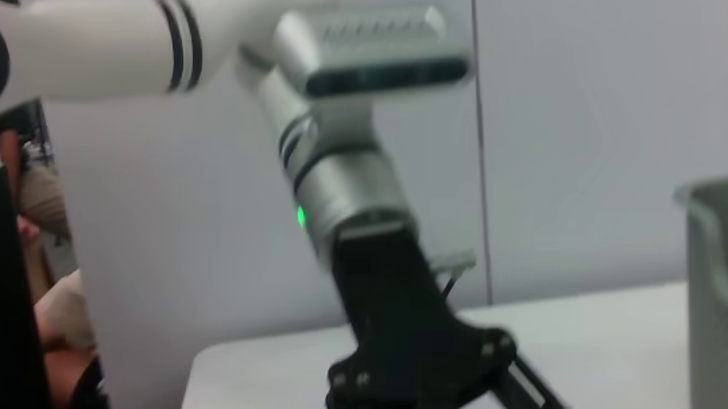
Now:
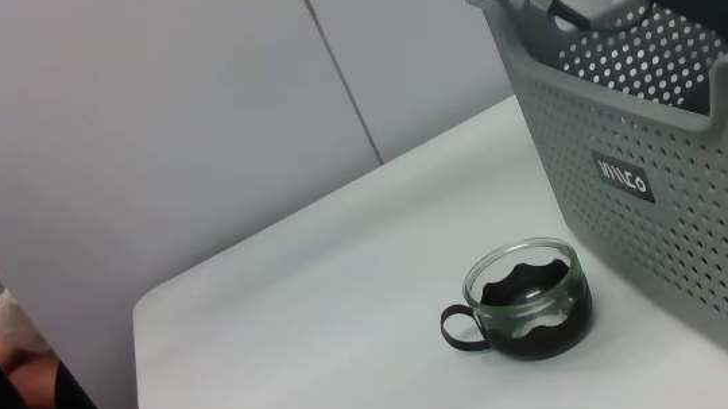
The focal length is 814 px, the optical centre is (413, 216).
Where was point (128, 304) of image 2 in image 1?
[190, 351]
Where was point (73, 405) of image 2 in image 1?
[88, 407]
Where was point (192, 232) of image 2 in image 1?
[281, 300]
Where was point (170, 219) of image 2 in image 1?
[266, 279]
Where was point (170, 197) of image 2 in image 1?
[275, 258]
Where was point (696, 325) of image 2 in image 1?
out of view
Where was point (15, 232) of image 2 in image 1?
[117, 238]
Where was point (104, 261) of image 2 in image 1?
[187, 296]
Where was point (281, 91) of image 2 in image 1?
[423, 195]
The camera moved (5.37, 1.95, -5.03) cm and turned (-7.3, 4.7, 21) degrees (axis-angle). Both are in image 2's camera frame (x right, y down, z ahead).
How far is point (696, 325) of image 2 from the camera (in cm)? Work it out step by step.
Match in image 1: out of view, so can't triangulate
Depth by eye ≈ 46.5 cm
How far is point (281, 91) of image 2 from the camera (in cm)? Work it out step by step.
Match in image 1: (423, 195)
Lens distortion: small
With the camera's turn undone = (423, 195) rotated by (7.3, -4.7, -21) degrees = (330, 102)
Disparity in x = 330 − 281 = 49 px
Pixels from centre = 330 − 413 = -83 px
Depth = (focal length × move right − pixels from centre × move ahead) / disparity = (814 × 5.37 − (-83) × (-5.03)) / 49 = (4371.18 − 417.49) / 49 = 3953.69 / 49 = 80.7 cm
